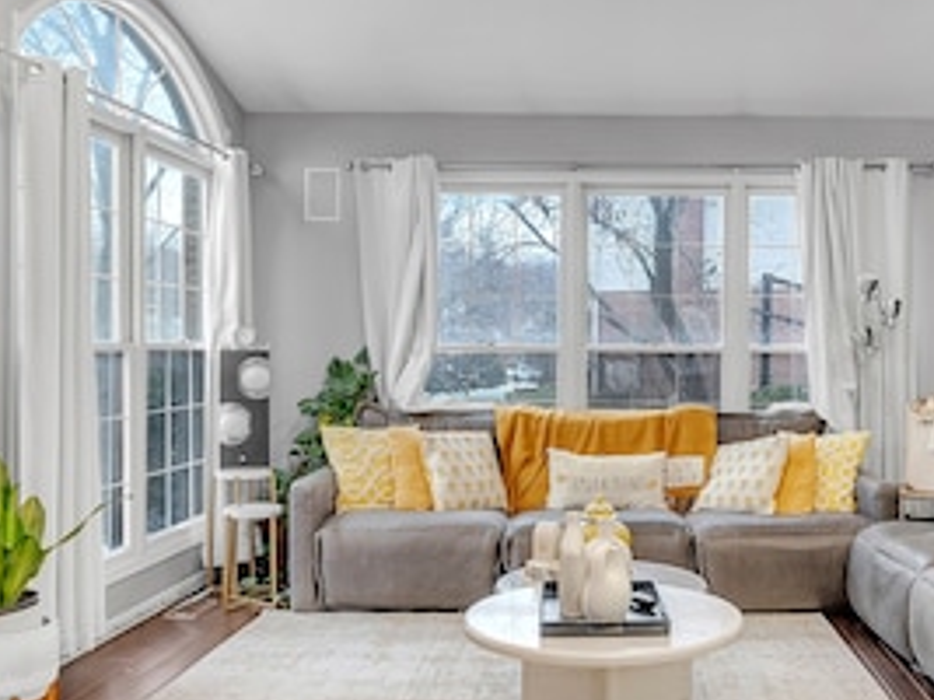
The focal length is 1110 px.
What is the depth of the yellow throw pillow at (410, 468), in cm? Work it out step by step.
Edges: (407, 426), (413, 510)
Physical size ≈ 39.3 cm
Size in pixels = √((413 - 407)² + (510 - 426)²) = 84 px
Depth = focal length × physical size / size in pixels = 1110 × 39.3 / 84 = 519.3 cm
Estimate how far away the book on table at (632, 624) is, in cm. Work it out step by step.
Edges: (540, 611), (664, 607)
Physical size ≈ 33.0 cm
Size in pixels = √((664 - 540)² + (611 - 607)²) = 124 px
Depth = focal length × physical size / size in pixels = 1110 × 33.0 / 124 = 295.4 cm
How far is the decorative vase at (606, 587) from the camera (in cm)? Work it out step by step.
Edges: (609, 540), (604, 624)
Physical size ≈ 22.5 cm
Size in pixels = √((609 - 604)² + (624 - 540)²) = 84 px
Depth = focal length × physical size / size in pixels = 1110 × 22.5 / 84 = 297.3 cm
